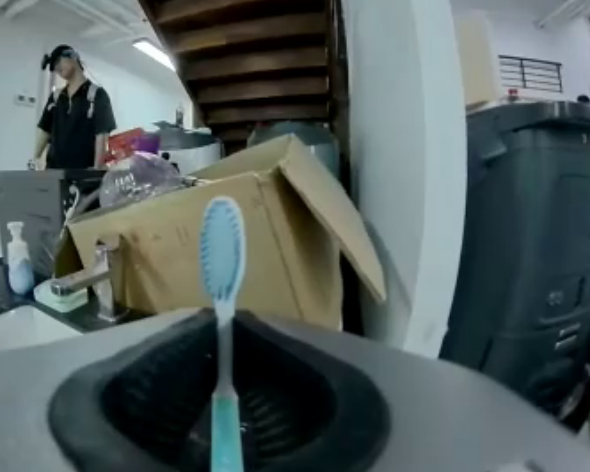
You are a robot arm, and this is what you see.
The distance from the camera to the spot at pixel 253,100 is 210 cm.
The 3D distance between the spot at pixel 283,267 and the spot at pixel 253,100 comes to 211 cm.
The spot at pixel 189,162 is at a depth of 132 cm.
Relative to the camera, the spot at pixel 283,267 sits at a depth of 40 cm.
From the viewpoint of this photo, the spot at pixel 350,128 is 212 cm away.
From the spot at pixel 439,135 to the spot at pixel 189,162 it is 119 cm.
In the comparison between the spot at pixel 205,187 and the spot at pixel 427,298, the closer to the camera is the spot at pixel 205,187.
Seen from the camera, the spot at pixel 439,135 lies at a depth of 55 cm.
